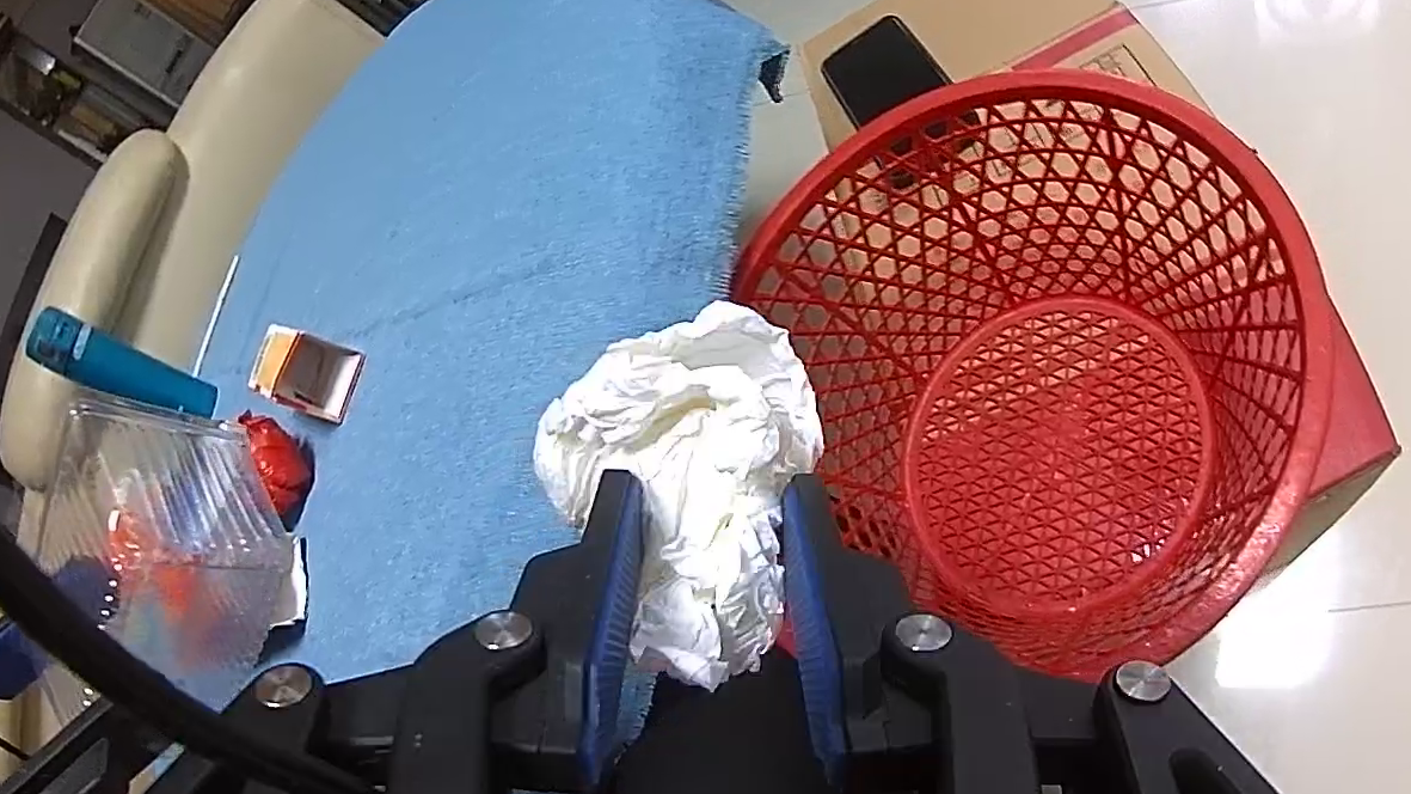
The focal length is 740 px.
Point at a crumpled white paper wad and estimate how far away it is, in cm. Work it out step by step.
Pixel: (692, 435)
Endpoints: (629, 339), (777, 636)
Size in pixels = √((777 - 629)² + (636 - 339)²) = 332 px
Physical size ≈ 5.4 cm
Depth = focal length × physical size / size in pixels = 740 × 5.4 / 332 = 12.0 cm
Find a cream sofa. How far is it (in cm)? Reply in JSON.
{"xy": [129, 219], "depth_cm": 76.5}
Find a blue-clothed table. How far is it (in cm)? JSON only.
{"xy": [511, 196], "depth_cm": 38.7}
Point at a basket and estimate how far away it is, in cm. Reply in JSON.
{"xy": [1049, 362], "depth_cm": 34.1}
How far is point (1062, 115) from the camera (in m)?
0.265
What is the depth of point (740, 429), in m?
0.110
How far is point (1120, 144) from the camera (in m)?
0.257
